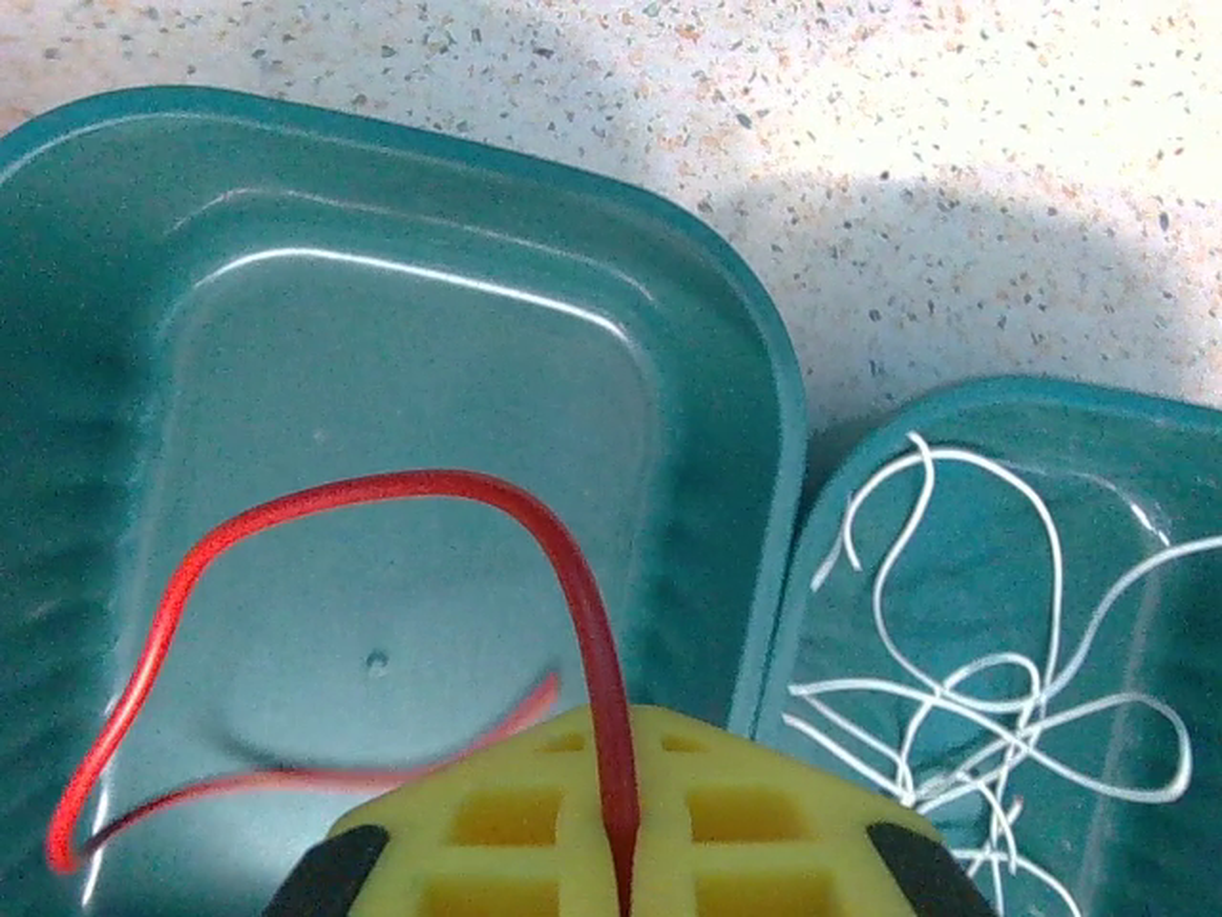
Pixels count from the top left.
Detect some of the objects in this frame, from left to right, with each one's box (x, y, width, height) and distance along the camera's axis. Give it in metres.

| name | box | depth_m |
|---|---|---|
| green plastic tray | [0, 88, 806, 829] | 0.187 |
| green plastic tray | [756, 380, 466, 537] | 0.219 |
| white string | [783, 434, 439, 483] | 0.230 |

